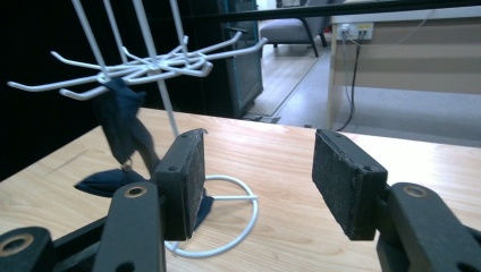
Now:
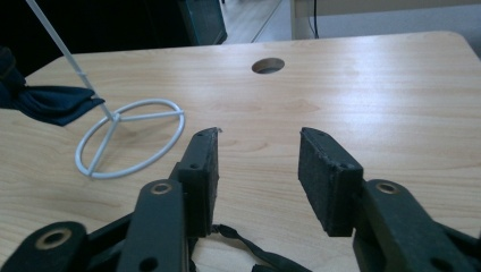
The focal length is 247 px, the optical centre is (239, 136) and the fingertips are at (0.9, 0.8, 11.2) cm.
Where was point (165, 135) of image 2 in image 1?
[239, 218]
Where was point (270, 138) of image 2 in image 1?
[344, 244]
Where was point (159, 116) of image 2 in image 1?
[233, 198]
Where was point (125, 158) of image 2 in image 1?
[203, 236]
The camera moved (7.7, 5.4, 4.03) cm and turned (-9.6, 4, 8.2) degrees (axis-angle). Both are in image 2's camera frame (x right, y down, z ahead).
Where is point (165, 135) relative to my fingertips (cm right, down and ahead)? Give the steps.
Match in image 1: (239, 218)
Lens distortion: small
Corrected for the turn = (239, 218) rotated by (9.6, -4, -8.2) degrees = (230, 175)
Disparity in x = 230 - 165 = 65 px
Pixels from centre = 230 - 239 = -9 px
Depth = (focal length · move right - pixels from centre · move ahead) / disparity = (247 · 7.7 - (-9) · 4.03) / 65 = (1901.9 - (-36.27)) / 65 = 1938.17 / 65 = 29.8 cm
Right of the camera = (x - centre x) · depth / focal length = (165 - 239) · 29.8 / 247 = -8.9 cm
Down from the camera = (y - centre y) · depth / focal length = (135 - 136) · 29.8 / 247 = -0.1 cm
From the fingertips = (right, down, depth) - fingertips = (-8.9, -0.1, 29.8) - (0.9, 0.8, 11.2) = (-9.8, -0.9, 18.6) cm
Would closing now pinch that exact spot? no
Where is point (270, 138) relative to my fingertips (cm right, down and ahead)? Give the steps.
Match in image 1: (344, 244)
Lens distortion: small
Corrected for the turn = (344, 244) rotated by (9.6, -4, -8.2) degrees = (330, 182)
Disparity in x = 330 - 270 = 60 px
Pixels from centre = 330 - 239 = 91 px
Depth = (focal length · move right - pixels from centre · move ahead) / disparity = (247 · 7.7 - 91 · 4.03) / 60 = (1901.9 - 366.73) / 60 = 1535.17 / 60 = 25.6 cm
Right of the camera = (x - centre x) · depth / focal length = (270 - 239) · 25.6 / 247 = 3.2 cm
Down from the camera = (y - centre y) · depth / focal length = (138 - 136) · 25.6 / 247 = 0.2 cm
From the fingertips = (right, down, depth) - fingertips = (3.2, 0.2, 25.6) - (0.9, 0.8, 11.2) = (2.3, -0.6, 14.4) cm
Would closing now pinch that exact spot? no
